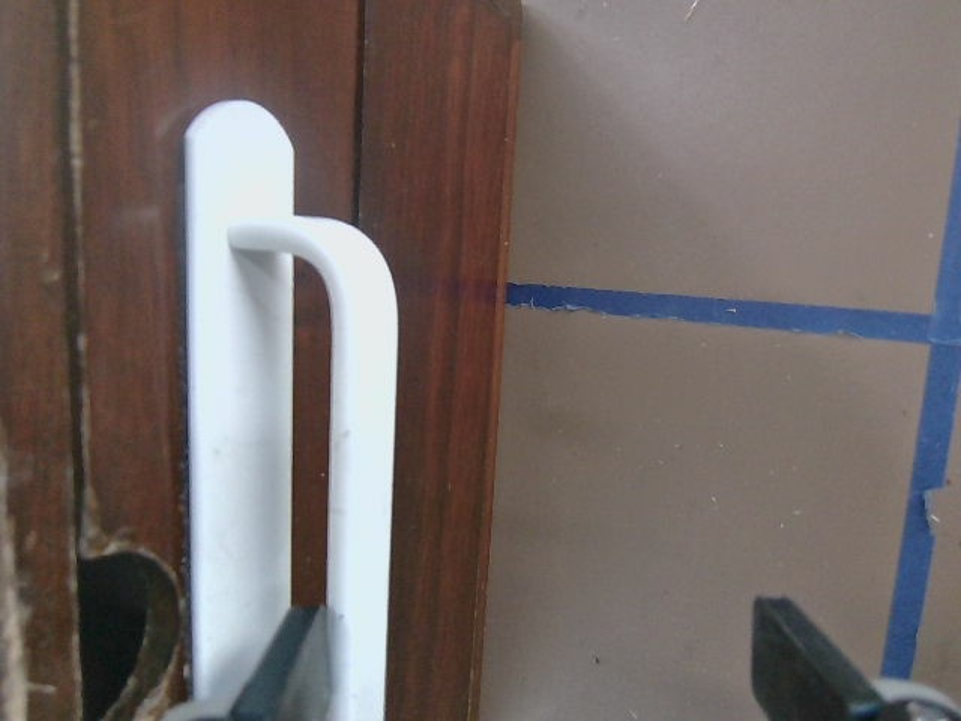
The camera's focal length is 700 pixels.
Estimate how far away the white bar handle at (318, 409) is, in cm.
13.4
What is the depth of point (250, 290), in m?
0.138
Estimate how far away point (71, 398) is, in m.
0.112
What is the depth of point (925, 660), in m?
0.243
